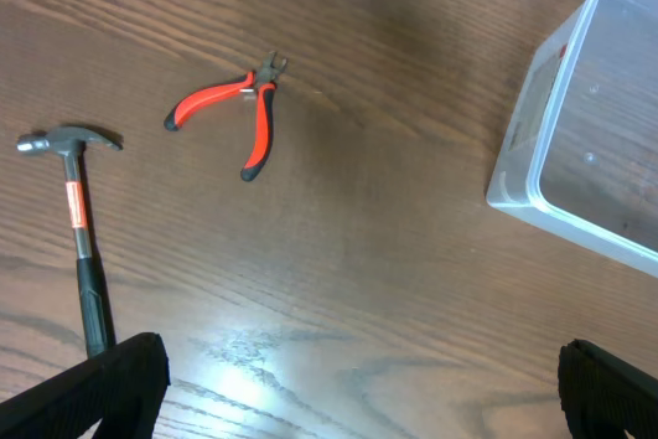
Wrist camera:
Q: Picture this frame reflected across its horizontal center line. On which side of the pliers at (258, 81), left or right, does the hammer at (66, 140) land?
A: left
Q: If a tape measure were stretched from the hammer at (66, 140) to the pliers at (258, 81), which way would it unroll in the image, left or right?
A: right
